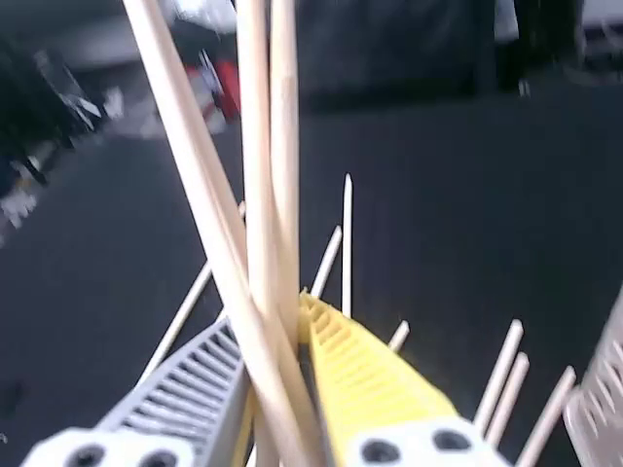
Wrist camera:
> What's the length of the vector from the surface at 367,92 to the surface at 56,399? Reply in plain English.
They're about 683 mm apart.
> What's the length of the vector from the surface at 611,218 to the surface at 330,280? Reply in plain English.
They're about 195 mm apart.
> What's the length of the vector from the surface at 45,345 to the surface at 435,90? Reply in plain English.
They're about 717 mm apart.
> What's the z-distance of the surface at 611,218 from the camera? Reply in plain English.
299 mm, roughly.
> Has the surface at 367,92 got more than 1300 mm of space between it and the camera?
Nope.
